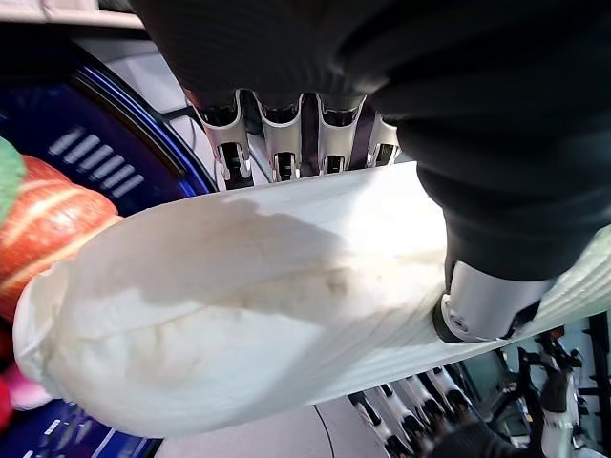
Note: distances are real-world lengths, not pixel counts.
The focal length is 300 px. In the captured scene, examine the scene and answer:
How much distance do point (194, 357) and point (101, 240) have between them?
59 millimetres

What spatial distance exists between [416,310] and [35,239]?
333 mm

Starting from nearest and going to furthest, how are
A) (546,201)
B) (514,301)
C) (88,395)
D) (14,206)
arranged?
(546,201) < (514,301) < (88,395) < (14,206)

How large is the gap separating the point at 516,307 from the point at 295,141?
0.121 m

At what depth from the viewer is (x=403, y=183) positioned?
0.112m

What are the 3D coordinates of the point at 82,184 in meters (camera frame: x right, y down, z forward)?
(-0.298, -0.080, 0.388)

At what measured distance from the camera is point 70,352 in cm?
9.6

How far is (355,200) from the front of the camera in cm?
10.8

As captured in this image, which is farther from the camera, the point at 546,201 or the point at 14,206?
the point at 14,206

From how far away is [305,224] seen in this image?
4.09 inches

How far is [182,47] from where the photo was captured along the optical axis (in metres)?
0.061

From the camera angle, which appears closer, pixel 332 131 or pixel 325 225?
pixel 325 225

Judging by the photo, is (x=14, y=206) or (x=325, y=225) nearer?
(x=325, y=225)

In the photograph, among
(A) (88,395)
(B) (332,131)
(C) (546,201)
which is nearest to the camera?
(C) (546,201)

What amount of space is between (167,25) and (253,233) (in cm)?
6.0

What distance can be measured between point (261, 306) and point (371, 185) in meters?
0.060

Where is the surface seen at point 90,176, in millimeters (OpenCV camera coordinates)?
(-284, -90, 383)

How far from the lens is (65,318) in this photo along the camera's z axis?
94 millimetres

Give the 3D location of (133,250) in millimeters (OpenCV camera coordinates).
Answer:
(-60, 1, 100)

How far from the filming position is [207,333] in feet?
0.302

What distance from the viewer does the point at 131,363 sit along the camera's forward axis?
0.305 ft

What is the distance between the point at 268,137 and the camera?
6.00 inches

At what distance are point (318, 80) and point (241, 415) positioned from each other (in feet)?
0.350
